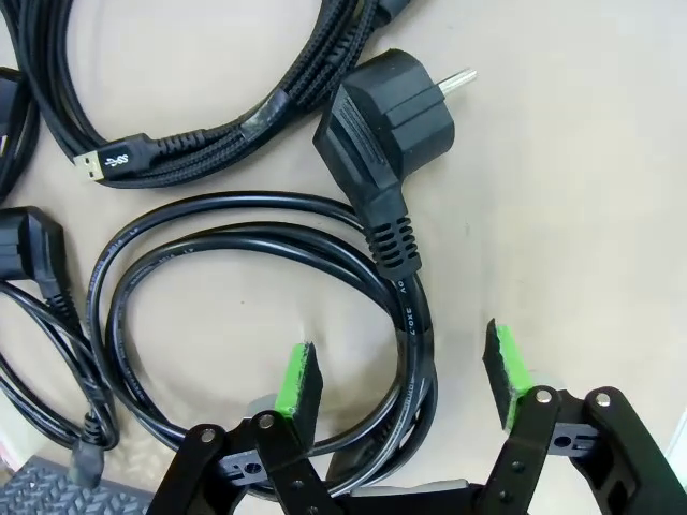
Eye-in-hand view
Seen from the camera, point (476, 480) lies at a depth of 19.2 centimetres.
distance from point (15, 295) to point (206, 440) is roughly 13.6 centimetres
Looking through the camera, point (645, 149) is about 12.3 centimetres away.
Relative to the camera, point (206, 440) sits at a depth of 9.4 centimetres.
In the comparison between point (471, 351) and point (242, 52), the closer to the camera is point (242, 52).
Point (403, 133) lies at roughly 10.1 centimetres from the camera.
